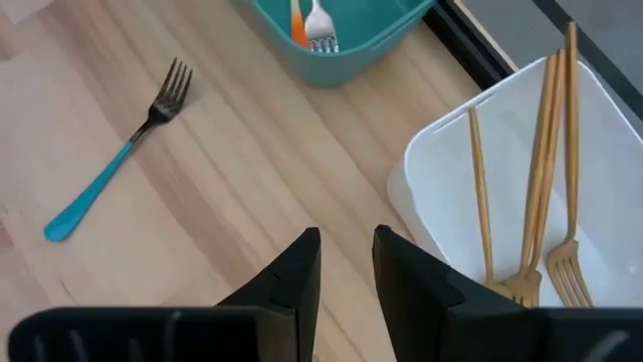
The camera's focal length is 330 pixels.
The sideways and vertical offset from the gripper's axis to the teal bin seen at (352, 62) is 12 millimetres right and 54 millimetres up.
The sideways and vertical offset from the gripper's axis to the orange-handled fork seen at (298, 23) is 29 millimetres left and 85 millimetres up.
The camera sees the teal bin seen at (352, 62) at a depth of 224 millimetres.
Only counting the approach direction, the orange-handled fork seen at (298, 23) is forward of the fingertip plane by 216 millimetres.
